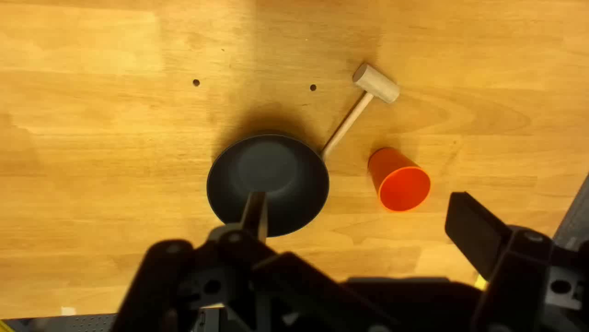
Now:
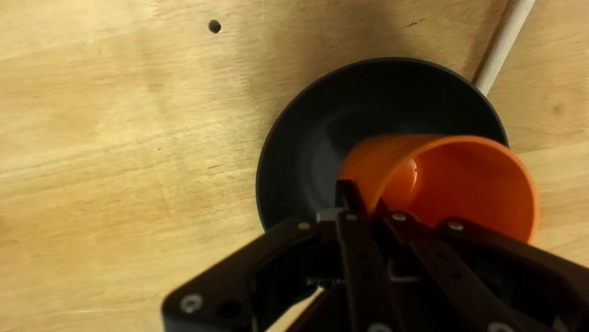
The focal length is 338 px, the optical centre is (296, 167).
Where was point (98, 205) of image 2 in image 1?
[105, 163]
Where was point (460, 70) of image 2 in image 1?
[325, 131]
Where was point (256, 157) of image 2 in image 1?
[208, 155]
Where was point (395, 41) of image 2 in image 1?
[294, 111]
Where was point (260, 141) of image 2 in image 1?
[211, 146]
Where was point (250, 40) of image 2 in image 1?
[215, 94]
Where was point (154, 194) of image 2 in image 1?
[142, 163]
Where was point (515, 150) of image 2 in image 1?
[346, 174]
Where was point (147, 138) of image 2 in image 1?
[144, 132]
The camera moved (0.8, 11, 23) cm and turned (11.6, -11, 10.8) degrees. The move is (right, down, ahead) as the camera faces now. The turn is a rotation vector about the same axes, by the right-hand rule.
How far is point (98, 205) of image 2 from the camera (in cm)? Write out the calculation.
In image 1: (105, 163)
Lens distortion: small
With the camera's turn undone = (105, 163) rotated by (-11.6, 11, -10.8) degrees = (188, 258)
Shift in x = 188 - 98 = 90 px
Pixels from centre = 188 - 296 = -108 px
Depth = (focal length * move right - pixels from centre * move ahead) / shift = (338 * 0.8 - (-108) * 23) / 90 = (270.4 - (-2484)) / 90 = 2754.4 / 90 = 30.6 cm
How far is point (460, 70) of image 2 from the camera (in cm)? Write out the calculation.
In image 1: (325, 131)
Lens distortion: small
With the camera's turn undone = (325, 131) rotated by (-11.6, 11, -10.8) degrees = (391, 188)
Shift in y = 188 - 70 = 118 px
Pixels from centre = 188 - 167 = 21 px
Depth = (focal length * move down - pixels from centre * move ahead) / shift = (338 * 11 - 21 * 23) / 118 = (3718 - 483) / 118 = 3235 / 118 = 27.4 cm
